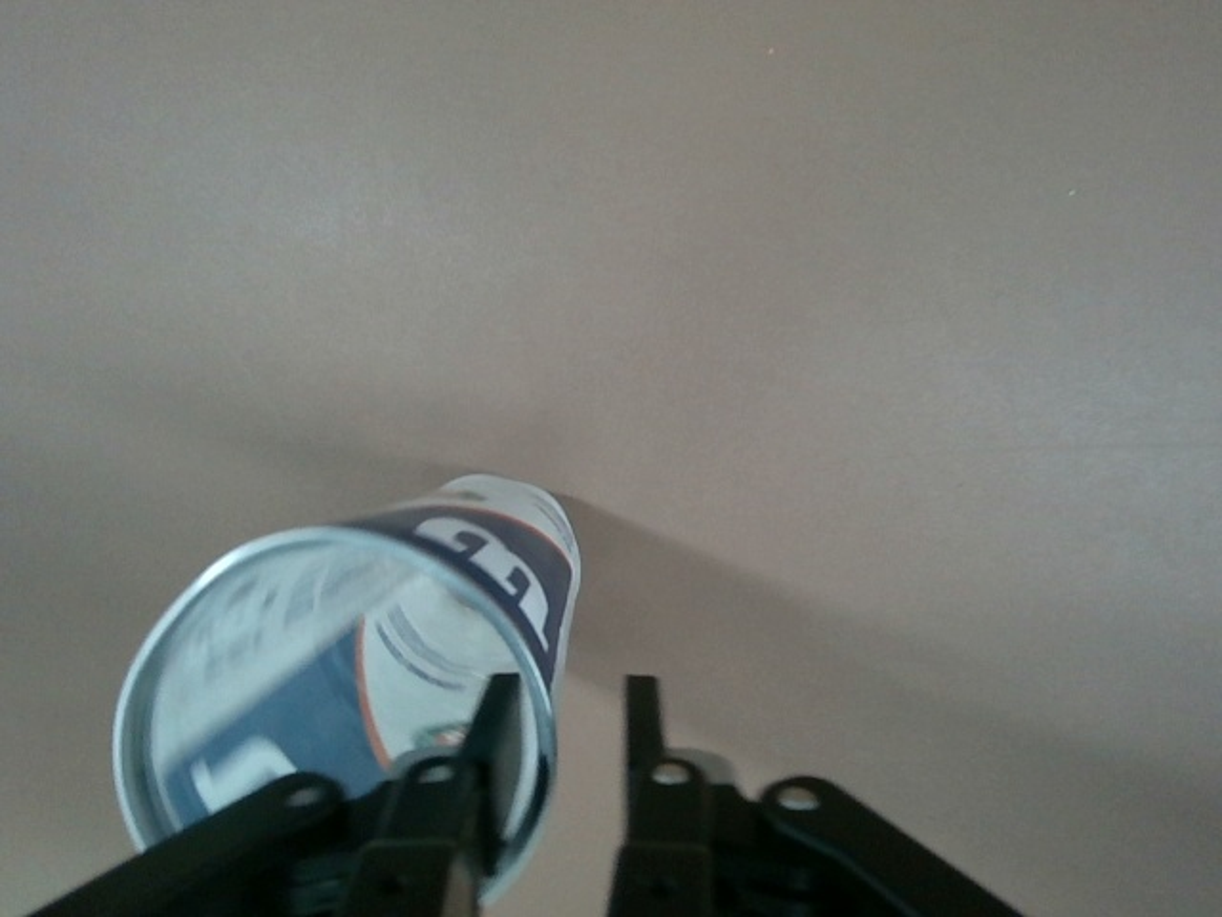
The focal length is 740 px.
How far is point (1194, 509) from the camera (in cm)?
29.2
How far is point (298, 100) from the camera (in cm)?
33.6
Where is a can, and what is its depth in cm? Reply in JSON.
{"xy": [333, 650], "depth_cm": 20.3}
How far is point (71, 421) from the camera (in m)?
0.367
